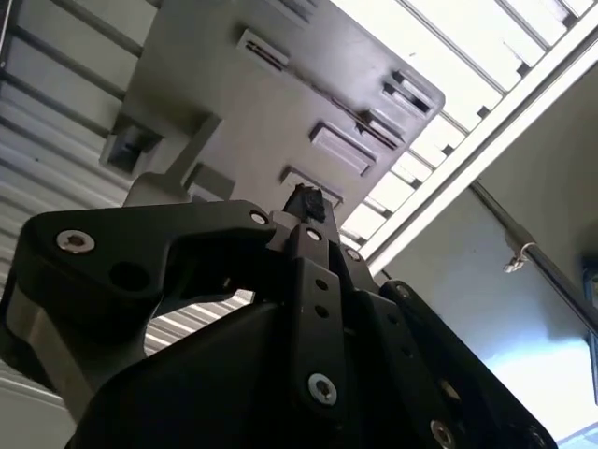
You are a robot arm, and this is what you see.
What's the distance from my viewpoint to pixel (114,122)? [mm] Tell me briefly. Pixel (114,122) appears at a camera distance of 311 millimeters.
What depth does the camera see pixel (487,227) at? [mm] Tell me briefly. The distance from the camera to pixel (487,227) is 1334 millimeters.
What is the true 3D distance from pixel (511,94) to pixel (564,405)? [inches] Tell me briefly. Going straight from pixel (511,94) to pixel (564,405) covers 93.5 inches.
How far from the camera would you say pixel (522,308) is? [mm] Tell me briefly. Measured from the camera, pixel (522,308) is 1571 millimeters away.
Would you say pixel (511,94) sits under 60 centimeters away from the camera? Yes
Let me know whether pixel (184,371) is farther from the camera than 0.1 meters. No
